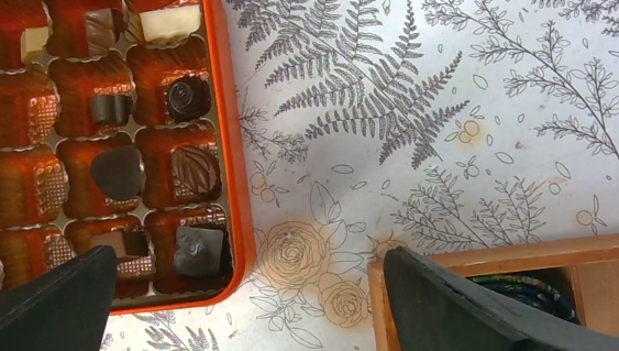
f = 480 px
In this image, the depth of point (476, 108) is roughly 28.8 cm.
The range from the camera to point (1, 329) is 7.6 cm.
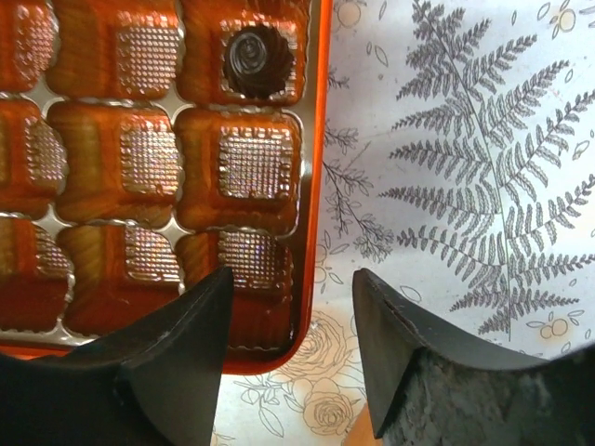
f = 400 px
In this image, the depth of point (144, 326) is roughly 8.9 cm.
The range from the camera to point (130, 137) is 14.7 cm.
